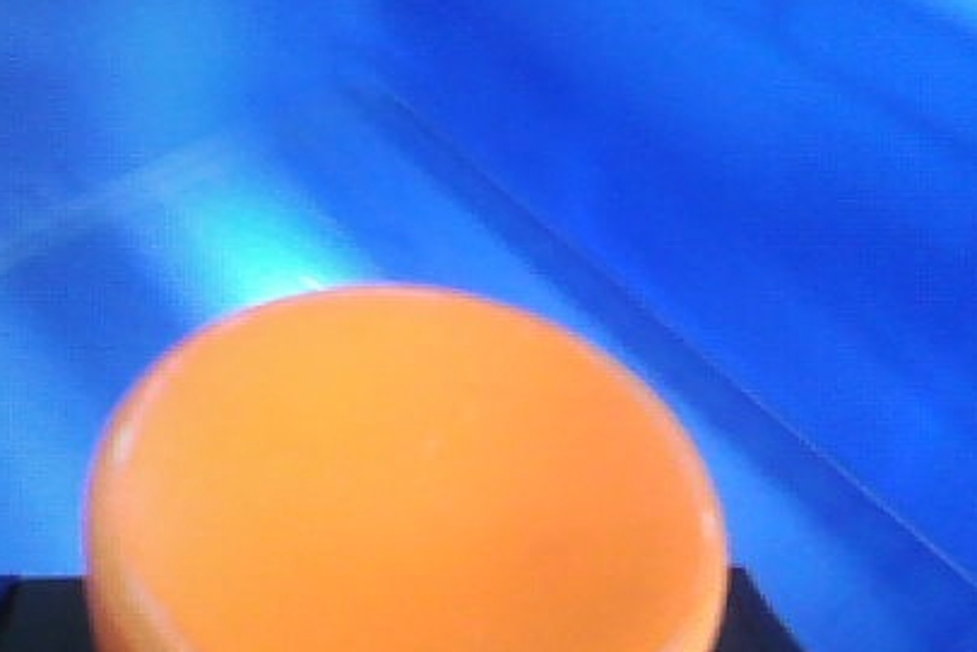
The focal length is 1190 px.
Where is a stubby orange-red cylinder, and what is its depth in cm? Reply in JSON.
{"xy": [405, 542], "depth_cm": 8.3}
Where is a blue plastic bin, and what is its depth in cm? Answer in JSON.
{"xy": [3, 85], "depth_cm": 38.0}
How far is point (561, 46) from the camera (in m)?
0.356
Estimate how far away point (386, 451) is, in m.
0.088
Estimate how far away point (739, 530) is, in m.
0.341
